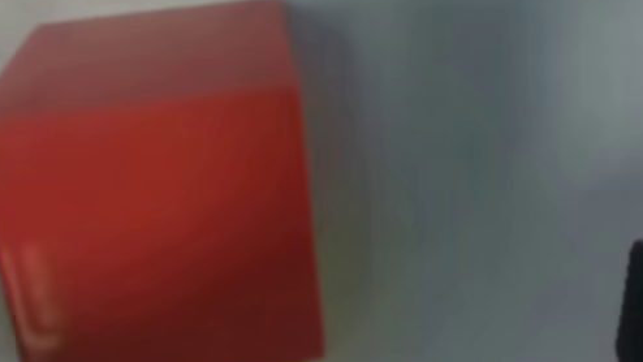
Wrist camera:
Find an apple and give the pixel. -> This image doesn't seem to have an apple in it.
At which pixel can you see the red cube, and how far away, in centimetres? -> (154, 192), 10.6cm
